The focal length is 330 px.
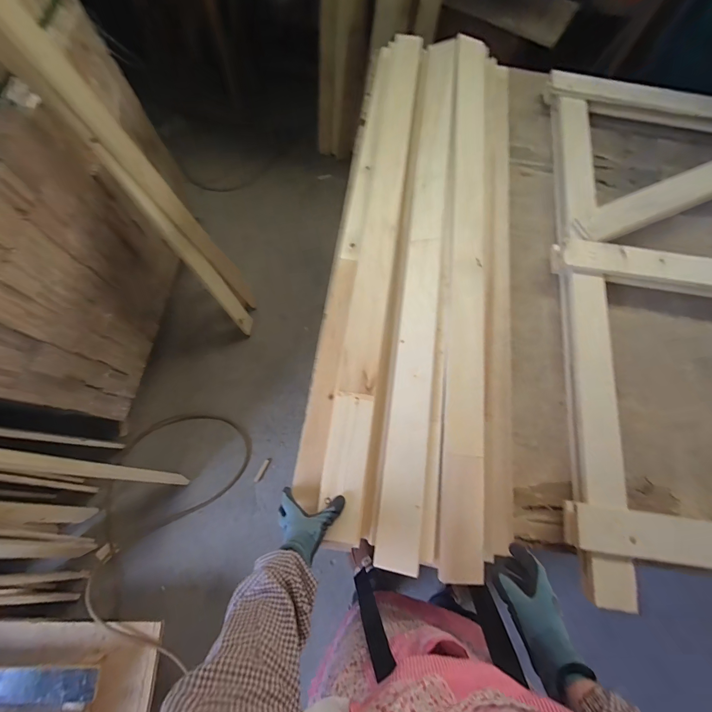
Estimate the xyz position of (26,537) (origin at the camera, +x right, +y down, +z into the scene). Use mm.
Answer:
(-951, 525, 962)

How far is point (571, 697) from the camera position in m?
0.341

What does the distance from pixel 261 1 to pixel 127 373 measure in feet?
5.337

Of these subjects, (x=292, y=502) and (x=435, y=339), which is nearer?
(x=292, y=502)

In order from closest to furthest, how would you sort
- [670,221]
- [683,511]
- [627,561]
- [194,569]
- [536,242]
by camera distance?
[627,561], [683,511], [536,242], [670,221], [194,569]

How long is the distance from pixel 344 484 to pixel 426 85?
98.7cm

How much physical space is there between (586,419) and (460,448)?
284 millimetres

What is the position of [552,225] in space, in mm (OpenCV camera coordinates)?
(479, -319, 814)

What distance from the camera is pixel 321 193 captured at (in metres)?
1.564

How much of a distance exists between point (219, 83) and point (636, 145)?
155.6cm

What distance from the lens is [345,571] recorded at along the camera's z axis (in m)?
1.115

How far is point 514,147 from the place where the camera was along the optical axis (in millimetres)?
914

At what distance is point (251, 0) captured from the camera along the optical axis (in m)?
1.402

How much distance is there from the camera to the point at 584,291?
723 millimetres

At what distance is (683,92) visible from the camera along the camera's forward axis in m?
1.037

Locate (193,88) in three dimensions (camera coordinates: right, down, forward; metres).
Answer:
(-0.692, -1.139, 1.418)

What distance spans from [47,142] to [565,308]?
123.8 centimetres

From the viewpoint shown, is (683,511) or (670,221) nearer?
(683,511)

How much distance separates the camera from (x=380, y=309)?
0.670m

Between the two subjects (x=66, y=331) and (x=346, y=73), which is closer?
(x=66, y=331)

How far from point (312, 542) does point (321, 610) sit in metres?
0.785

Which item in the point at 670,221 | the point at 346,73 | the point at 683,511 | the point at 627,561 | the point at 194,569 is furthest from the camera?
the point at 346,73

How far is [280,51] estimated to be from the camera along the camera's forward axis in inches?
60.67
